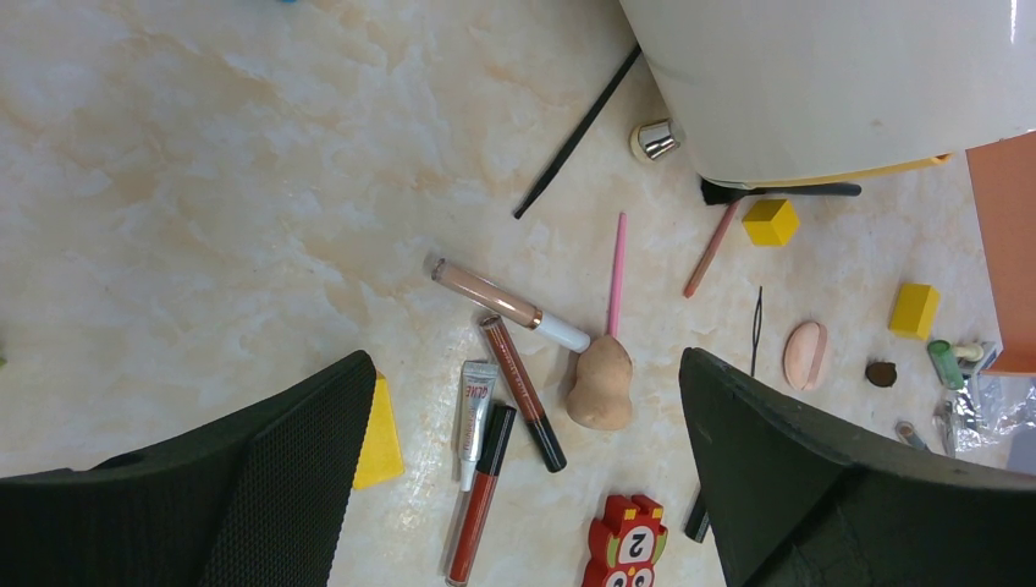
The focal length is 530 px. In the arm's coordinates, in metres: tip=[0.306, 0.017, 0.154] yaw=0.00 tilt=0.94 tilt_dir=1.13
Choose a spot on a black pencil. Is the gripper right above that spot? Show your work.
Black pencil: at (551, 170)
Going straight down, the gripper lands at: (389, 320)
Gap right in the image ≈ 0.093 m
Gap up in the image ≈ 0.083 m
Image right, in the arm's axes = (cos(yaw), sin(yaw)) = (cos(0.00), sin(0.00)) = (1.000, 0.000)
Image up, in the arm's axes = (-sin(yaw), cos(yaw)) = (0.000, 1.000)
Move = gap right * image right + gap up * image up = 0.093 * (1.000, 0.000) + 0.083 * (0.000, 1.000) = (0.093, 0.083) m
New position = tip + move = (0.306, 0.017) + (0.093, 0.083) = (0.399, 0.100) m
Length of the move = sqrt(0.093^2 + 0.083^2) = 0.125 m
Lined up (within 0.02 m)? 0.125 >= 0.02, so no
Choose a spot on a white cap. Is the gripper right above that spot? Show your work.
White cap: at (466, 464)
Going straight down, the gripper lands at: (389, 320)
Gap right in the image ≈ 0.040 m
Gap up in the image ≈ -0.081 m
Image right, in the arm's axes = (cos(yaw), sin(yaw)) = (cos(0.00), sin(0.00)) = (1.000, 0.000)
Image up, in the arm's axes = (-sin(yaw), cos(yaw)) = (0.000, 1.000)
Move = gap right * image right + gap up * image up = 0.040 * (1.000, 0.000) + (-0.081) * (0.000, 1.000) = (0.040, -0.081) m
New position = tip + move = (0.306, 0.017) + (0.040, -0.081) = (0.346, -0.064) m
Length of the move = sqrt(0.040^2 + (-0.081)^2) = 0.090 m
Lined up (within 0.02 m)? 0.090 >= 0.02, so no
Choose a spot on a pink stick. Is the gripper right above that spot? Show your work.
Pink stick: at (620, 237)
Going straight down, the gripper lands at: (389, 320)
Gap right in the image ≈ 0.147 m
Gap up in the image ≈ 0.046 m
Image right, in the arm's axes = (cos(yaw), sin(yaw)) = (cos(0.00), sin(0.00)) = (1.000, 0.000)
Image up, in the arm's axes = (-sin(yaw), cos(yaw)) = (0.000, 1.000)
Move = gap right * image right + gap up * image up = 0.147 * (1.000, 0.000) + 0.046 * (0.000, 1.000) = (0.147, 0.046) m
New position = tip + move = (0.306, 0.017) + (0.147, 0.046) = (0.453, 0.063) m
Length of the move = sqrt(0.147^2 + 0.046^2) = 0.154 m
Lined up (within 0.02 m)? 0.154 >= 0.02, so no
